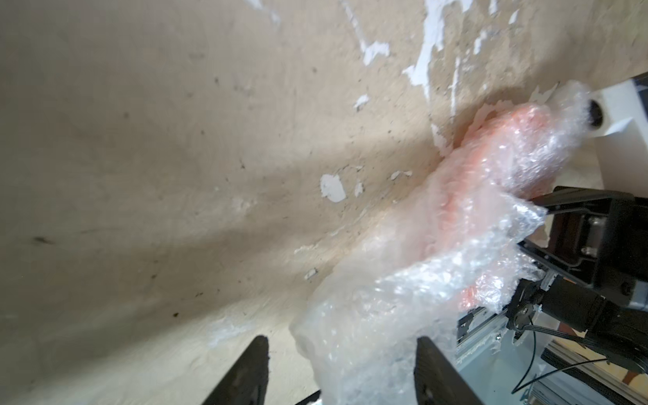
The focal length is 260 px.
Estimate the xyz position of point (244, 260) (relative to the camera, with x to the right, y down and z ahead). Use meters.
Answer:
(-0.032, 0.022, 0.109)

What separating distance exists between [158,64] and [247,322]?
9.7cm

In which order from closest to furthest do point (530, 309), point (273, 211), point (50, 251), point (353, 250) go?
point (50, 251)
point (273, 211)
point (353, 250)
point (530, 309)

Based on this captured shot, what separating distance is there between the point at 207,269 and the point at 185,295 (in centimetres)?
1.1

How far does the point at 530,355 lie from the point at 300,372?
58.1 centimetres

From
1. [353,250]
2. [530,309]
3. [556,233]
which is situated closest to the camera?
[353,250]

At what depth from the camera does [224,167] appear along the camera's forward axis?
94 mm

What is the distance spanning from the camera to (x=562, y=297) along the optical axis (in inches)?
13.81

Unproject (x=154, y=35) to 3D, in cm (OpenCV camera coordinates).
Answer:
(-4.6, -4.2, 7.5)

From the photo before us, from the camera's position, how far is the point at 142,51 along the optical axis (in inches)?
2.94

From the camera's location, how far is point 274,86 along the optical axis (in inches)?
3.74

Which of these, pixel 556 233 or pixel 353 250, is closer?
pixel 353 250

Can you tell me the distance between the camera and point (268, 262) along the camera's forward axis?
0.379 ft

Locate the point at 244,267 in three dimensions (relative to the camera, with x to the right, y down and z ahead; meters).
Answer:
(-0.032, 0.025, 0.110)

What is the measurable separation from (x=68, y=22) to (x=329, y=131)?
0.257 ft

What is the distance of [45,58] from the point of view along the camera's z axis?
66mm

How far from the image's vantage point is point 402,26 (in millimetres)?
115

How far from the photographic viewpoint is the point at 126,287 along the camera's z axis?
90mm

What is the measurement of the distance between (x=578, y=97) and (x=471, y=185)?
123mm

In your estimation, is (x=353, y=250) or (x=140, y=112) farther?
(x=353, y=250)

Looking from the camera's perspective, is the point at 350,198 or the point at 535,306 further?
the point at 535,306

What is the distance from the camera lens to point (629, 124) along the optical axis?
17.2 centimetres

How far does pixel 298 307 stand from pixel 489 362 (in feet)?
1.203
